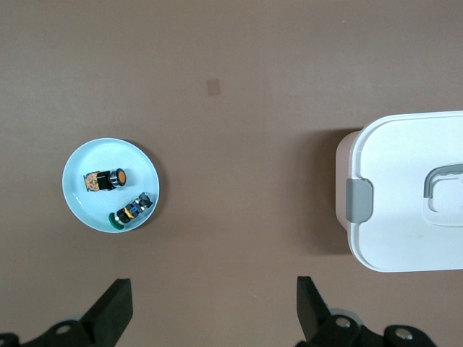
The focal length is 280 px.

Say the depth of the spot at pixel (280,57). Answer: approx. 20.2 inches
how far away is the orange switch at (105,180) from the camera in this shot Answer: approx. 20.4 inches
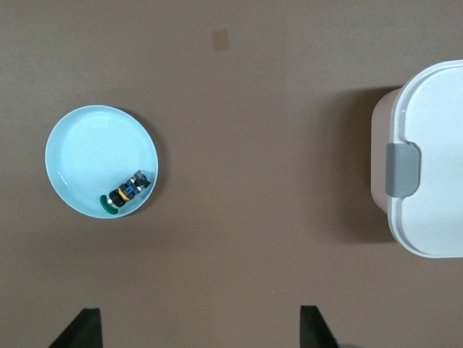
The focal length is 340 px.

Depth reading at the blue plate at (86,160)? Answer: approx. 22.0 inches
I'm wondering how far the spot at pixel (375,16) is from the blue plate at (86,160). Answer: approx. 20.0 inches
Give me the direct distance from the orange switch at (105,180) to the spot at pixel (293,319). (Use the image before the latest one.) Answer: approx. 19.0 inches
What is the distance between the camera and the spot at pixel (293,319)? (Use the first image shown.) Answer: approx. 23.7 inches
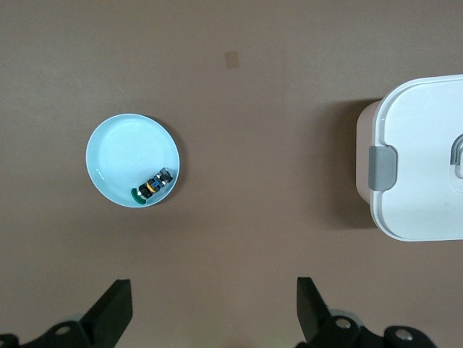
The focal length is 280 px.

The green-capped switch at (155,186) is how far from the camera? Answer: approx. 21.0 inches
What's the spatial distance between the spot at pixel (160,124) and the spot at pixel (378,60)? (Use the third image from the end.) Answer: approx. 16.7 inches
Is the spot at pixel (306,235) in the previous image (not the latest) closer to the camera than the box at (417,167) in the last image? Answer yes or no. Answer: no
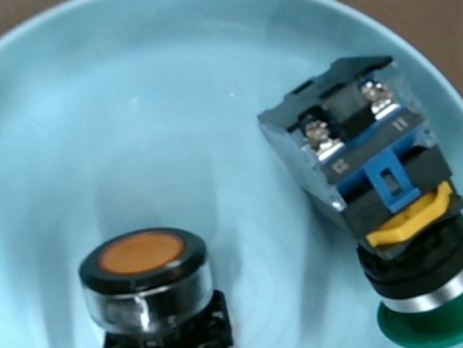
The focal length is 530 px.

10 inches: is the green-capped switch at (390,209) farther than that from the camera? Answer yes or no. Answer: no
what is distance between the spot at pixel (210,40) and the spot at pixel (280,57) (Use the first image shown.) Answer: approx. 5.2 inches
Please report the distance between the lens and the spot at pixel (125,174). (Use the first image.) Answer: approx. 21.6 inches
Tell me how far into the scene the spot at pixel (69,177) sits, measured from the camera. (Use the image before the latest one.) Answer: approx. 22.7 inches
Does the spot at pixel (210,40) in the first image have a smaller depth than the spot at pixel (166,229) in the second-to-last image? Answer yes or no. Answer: yes
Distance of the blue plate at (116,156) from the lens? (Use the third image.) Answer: approx. 22.1 inches
